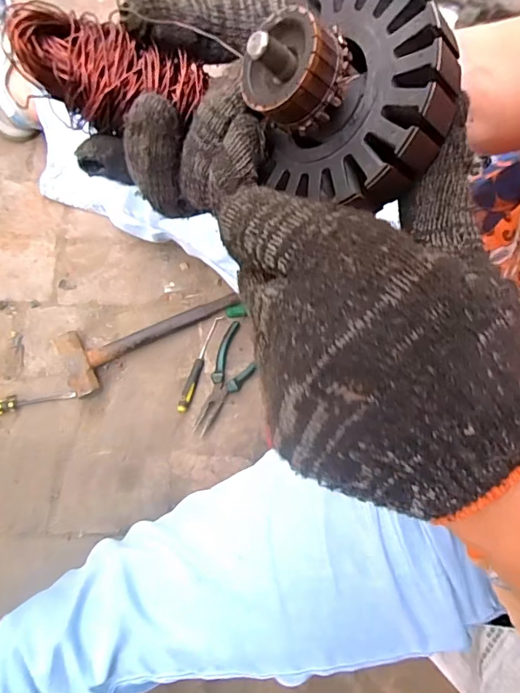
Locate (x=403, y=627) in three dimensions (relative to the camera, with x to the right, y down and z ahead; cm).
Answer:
(11.1, 21.6, 35.9)

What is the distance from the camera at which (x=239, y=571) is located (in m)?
0.38

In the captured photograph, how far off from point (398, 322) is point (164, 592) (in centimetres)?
35.9

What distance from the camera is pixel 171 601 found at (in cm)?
38.5

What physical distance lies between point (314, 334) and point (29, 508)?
0.69m

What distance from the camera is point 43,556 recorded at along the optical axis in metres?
0.65

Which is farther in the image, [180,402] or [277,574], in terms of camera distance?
[180,402]

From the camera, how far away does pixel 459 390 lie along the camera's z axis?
12.8 cm

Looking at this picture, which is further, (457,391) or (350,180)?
(350,180)

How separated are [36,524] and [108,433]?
15.8 centimetres

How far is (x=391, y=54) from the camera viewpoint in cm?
14.4

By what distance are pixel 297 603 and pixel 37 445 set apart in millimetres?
497

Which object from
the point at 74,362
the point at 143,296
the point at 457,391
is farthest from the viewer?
the point at 143,296

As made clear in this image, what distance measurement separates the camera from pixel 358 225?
5.17 inches

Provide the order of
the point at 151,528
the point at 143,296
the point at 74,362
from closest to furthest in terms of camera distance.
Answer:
the point at 151,528 < the point at 74,362 < the point at 143,296

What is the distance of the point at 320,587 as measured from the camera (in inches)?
14.17

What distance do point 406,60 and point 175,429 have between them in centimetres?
64.1

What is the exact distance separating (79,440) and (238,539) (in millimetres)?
397

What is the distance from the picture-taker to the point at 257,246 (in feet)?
0.46

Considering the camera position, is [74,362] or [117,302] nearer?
[74,362]

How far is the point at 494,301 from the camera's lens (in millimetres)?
135

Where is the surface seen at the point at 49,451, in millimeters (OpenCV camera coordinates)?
(-314, 157, 698)

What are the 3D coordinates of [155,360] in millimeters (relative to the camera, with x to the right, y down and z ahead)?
(-168, 23, 750)
